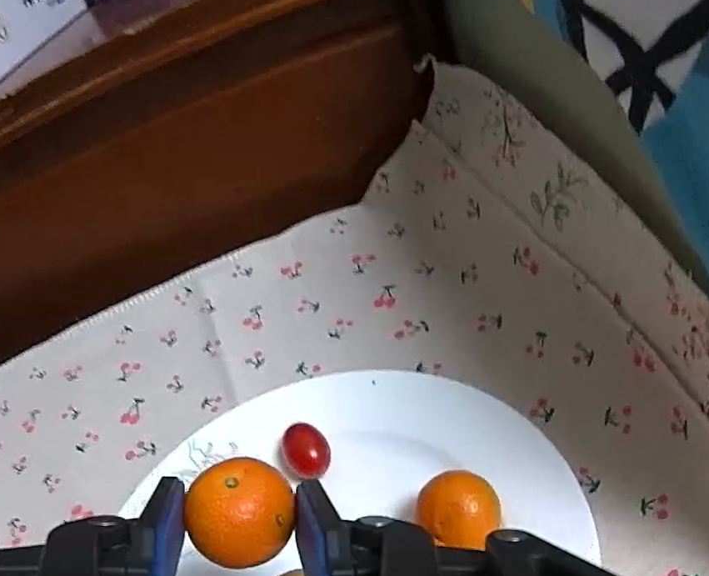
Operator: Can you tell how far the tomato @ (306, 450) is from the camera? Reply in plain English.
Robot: The tomato @ (306, 450) lies at roughly 9.9 inches from the camera.
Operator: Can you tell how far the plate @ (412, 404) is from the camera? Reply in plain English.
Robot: The plate @ (412, 404) lies at roughly 10.4 inches from the camera.
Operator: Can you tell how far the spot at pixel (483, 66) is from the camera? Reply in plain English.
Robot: The spot at pixel (483, 66) lies at roughly 12.8 inches from the camera.
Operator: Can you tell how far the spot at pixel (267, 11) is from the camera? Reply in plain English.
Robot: The spot at pixel (267, 11) lies at roughly 12.6 inches from the camera.
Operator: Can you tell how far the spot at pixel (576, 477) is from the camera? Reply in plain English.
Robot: The spot at pixel (576, 477) lies at roughly 9.0 inches from the camera.
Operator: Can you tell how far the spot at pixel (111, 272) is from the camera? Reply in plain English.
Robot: The spot at pixel (111, 272) lies at roughly 16.4 inches from the camera.
